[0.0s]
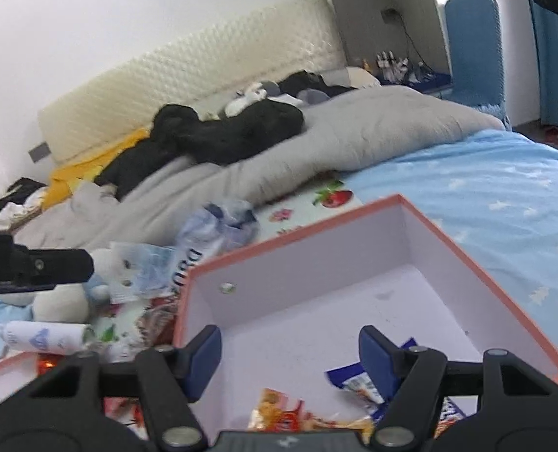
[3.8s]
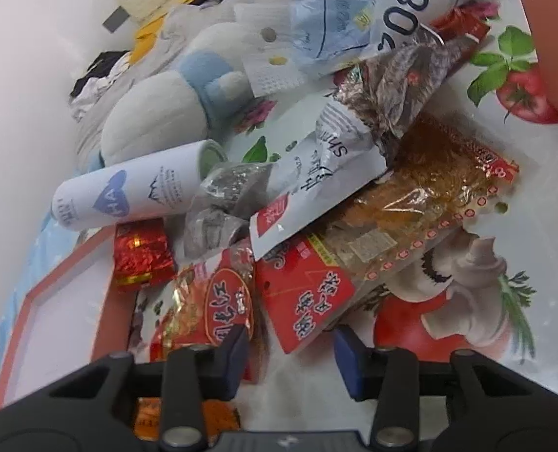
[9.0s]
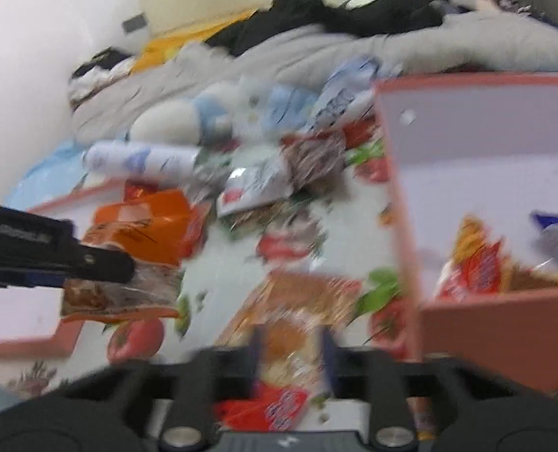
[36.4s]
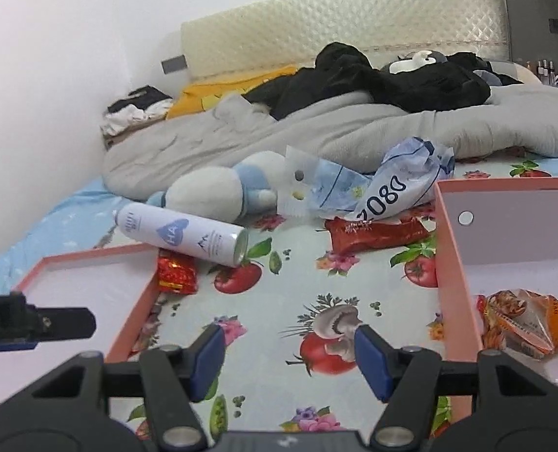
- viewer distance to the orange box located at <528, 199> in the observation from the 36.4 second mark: 34.9 centimetres
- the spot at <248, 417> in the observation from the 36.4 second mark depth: 29.4 centimetres
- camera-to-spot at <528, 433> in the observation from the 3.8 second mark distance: 4.5 centimetres
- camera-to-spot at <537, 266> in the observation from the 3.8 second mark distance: 13.1 centimetres
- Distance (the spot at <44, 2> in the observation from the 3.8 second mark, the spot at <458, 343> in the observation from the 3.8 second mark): 238.5 centimetres
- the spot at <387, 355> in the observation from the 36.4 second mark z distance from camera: 9.3 centimetres
